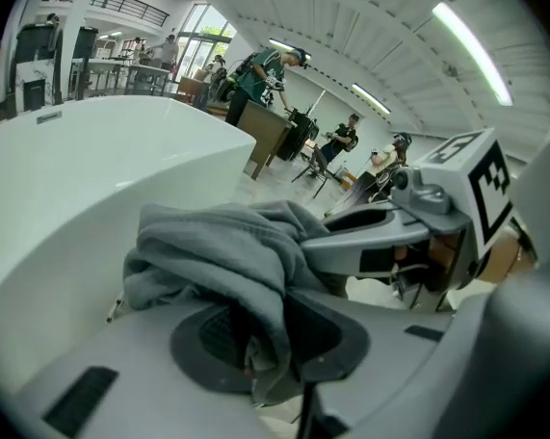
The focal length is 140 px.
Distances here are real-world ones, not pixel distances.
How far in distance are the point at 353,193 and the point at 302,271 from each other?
1800 millimetres

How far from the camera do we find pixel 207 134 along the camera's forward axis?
68.6 centimetres

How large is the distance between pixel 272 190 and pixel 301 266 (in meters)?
1.587

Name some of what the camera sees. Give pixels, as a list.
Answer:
- cloth [250, 247]

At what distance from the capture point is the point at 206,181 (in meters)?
0.417

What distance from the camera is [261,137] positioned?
4.275 feet

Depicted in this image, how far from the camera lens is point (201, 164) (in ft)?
1.067

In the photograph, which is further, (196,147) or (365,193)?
(365,193)

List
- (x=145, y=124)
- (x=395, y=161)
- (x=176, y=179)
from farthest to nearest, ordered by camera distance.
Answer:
1. (x=395, y=161)
2. (x=145, y=124)
3. (x=176, y=179)

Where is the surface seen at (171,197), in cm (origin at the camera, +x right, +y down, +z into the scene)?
(-23.3, -4.8, 28.1)

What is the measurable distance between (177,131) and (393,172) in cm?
188.3

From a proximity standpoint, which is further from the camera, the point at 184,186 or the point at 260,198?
the point at 260,198

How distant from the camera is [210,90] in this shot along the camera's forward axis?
7.844 feet

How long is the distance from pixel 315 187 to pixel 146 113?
8.422 feet

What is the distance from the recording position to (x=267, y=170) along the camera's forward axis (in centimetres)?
201.4

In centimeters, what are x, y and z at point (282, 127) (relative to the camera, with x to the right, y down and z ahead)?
(8.2, -88.0, 123.7)

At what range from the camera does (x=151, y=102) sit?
50.3 cm

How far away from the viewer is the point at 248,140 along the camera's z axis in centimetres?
66.4
